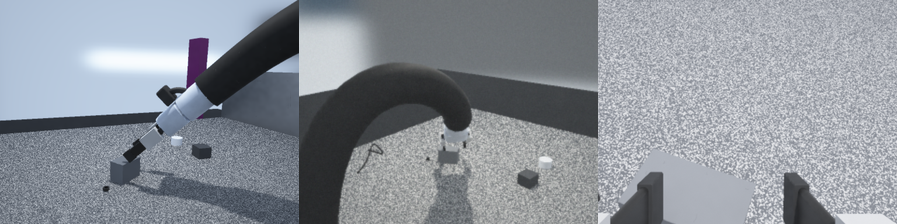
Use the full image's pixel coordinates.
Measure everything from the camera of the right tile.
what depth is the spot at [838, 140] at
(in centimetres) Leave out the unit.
27.6
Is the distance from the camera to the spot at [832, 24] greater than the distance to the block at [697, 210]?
yes
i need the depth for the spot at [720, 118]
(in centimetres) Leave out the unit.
27.5
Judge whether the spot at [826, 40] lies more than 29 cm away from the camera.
yes
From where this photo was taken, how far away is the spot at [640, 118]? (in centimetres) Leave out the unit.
26.2
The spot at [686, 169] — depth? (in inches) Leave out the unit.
6.9
